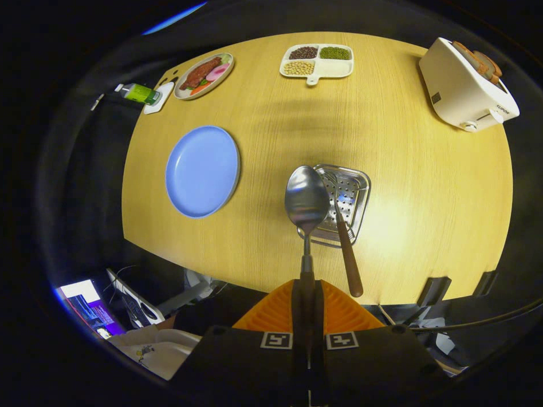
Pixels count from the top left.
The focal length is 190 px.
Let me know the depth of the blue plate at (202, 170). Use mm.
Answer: 385 mm.
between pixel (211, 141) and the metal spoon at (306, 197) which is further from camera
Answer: Pixel (211, 141).
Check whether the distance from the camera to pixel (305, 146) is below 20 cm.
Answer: No.
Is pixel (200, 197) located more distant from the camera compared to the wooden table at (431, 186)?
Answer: Yes.
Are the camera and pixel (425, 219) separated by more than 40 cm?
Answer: No.
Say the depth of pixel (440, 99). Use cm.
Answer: 17.2 cm.
